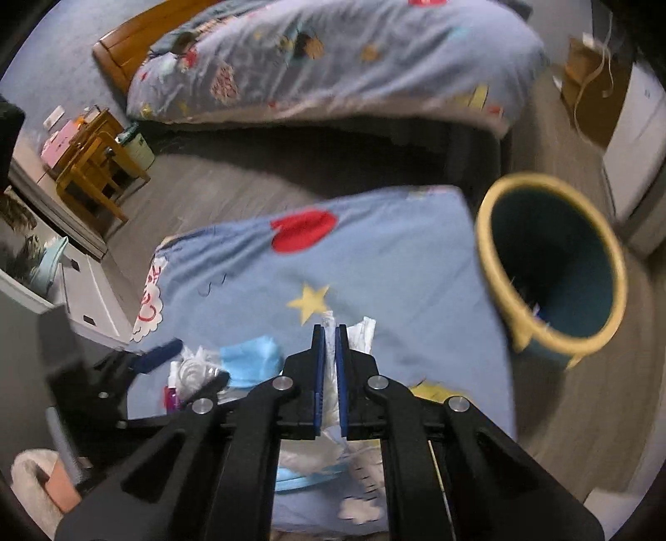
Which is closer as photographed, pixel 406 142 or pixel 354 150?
pixel 406 142

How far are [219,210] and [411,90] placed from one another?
676mm

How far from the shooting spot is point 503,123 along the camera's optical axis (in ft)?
0.766

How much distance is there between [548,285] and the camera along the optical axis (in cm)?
36.4

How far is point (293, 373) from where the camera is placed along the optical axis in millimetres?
87

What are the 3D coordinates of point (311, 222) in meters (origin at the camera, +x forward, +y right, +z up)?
(0.337, -0.023, 0.067)

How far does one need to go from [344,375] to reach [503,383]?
227mm

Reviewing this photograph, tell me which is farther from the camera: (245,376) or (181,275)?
(181,275)

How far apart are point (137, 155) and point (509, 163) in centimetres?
166.5

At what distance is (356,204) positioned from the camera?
13.24 inches

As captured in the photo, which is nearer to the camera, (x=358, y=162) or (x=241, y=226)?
(x=241, y=226)

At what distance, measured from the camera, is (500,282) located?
0.224 metres

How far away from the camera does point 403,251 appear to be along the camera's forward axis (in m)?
0.297

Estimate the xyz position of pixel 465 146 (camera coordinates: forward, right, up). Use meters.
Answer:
(0.405, 0.267, 0.248)

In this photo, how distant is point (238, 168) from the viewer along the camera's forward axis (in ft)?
2.799

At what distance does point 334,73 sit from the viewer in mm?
415

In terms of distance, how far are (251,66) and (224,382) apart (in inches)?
29.51
